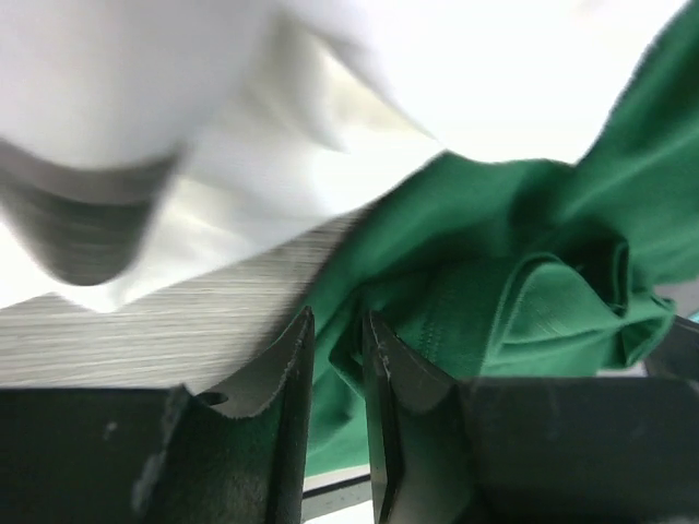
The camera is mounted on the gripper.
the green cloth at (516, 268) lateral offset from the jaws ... 60 millimeters to the right
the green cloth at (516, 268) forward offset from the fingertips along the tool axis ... 10 millimeters
